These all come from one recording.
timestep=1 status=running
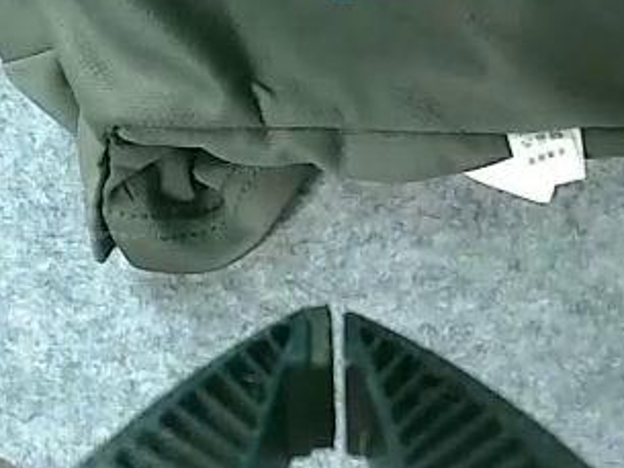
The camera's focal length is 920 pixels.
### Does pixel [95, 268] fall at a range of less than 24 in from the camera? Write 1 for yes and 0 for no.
1

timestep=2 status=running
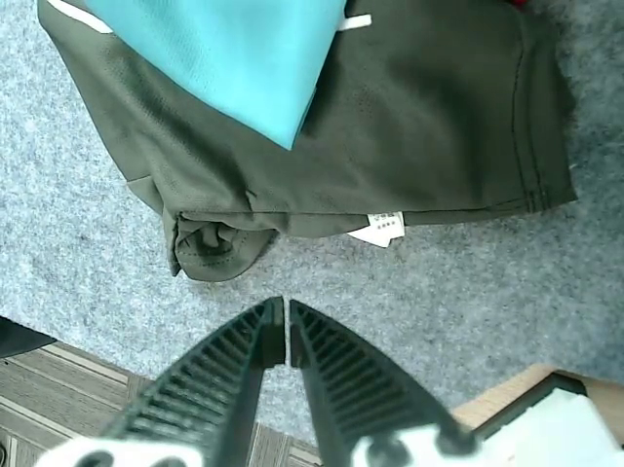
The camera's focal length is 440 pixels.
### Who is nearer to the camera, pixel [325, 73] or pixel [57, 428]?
pixel [325, 73]

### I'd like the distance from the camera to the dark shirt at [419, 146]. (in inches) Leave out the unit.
6.8

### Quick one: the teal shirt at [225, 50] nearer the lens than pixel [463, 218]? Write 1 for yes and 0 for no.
1

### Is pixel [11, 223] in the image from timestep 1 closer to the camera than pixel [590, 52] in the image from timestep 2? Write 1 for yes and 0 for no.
0

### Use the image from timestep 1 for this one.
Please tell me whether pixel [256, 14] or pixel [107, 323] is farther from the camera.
pixel [107, 323]

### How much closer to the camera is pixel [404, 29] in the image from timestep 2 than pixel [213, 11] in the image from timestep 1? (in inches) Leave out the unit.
2.5

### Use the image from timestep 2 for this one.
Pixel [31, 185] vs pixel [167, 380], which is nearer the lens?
pixel [167, 380]

